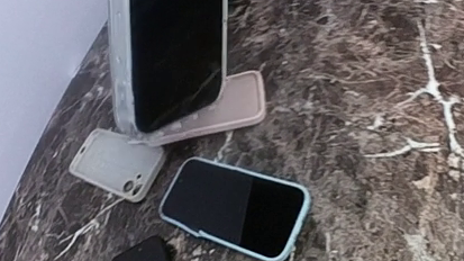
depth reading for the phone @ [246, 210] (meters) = 0.344
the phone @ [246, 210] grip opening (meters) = 0.074
